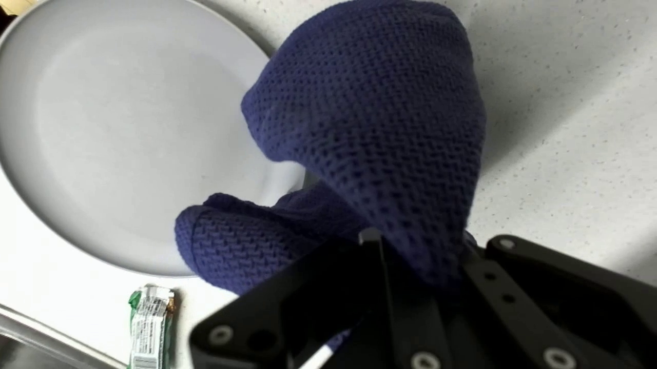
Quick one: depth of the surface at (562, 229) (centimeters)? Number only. 37.8
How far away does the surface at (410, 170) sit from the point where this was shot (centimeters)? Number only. 11.6
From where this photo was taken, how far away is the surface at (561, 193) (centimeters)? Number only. 36.1
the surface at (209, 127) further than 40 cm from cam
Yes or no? no
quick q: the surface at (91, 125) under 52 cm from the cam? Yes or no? yes
